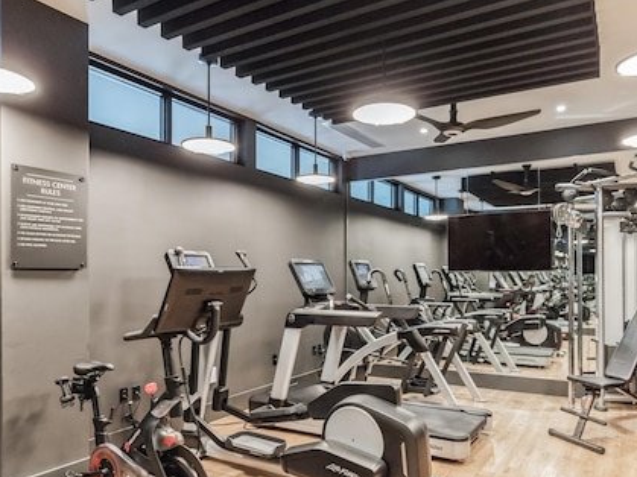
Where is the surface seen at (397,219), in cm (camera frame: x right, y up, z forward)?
(132, 31, 825)

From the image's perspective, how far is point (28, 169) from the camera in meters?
3.40

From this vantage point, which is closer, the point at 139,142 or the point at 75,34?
the point at 75,34

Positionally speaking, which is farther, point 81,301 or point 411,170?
point 411,170

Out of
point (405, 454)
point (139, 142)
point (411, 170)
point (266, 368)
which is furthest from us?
point (411, 170)

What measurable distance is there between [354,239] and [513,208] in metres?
2.34

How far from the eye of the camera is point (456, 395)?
6.13 metres

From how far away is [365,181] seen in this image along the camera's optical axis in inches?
303

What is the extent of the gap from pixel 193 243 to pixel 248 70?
5.79ft

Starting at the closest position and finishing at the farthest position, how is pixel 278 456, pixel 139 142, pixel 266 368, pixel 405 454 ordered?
1. pixel 405 454
2. pixel 278 456
3. pixel 139 142
4. pixel 266 368

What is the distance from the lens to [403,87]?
184 inches

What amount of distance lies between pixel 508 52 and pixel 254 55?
6.65 ft

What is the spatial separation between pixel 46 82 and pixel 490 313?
5658 millimetres

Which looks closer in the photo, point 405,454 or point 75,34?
point 405,454

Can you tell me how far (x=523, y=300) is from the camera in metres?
7.73

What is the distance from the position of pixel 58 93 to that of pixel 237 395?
133 inches

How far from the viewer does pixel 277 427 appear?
4.83 m

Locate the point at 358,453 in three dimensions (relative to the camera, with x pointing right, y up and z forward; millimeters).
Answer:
(258, -1385, 3193)

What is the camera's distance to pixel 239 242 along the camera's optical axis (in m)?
5.65

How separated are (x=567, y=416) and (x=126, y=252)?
463 cm

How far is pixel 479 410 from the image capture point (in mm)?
4596

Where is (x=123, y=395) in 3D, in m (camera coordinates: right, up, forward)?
(-1.63, -1.33, 4.32)

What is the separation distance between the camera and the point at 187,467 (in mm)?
2697
